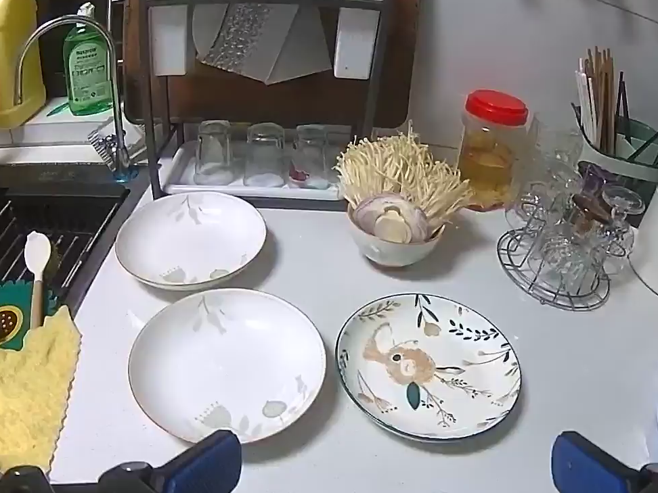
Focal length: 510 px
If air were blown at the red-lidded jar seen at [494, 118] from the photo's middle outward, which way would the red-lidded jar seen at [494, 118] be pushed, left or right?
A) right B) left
A
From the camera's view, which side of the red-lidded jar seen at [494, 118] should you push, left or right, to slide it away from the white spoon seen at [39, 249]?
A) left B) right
A
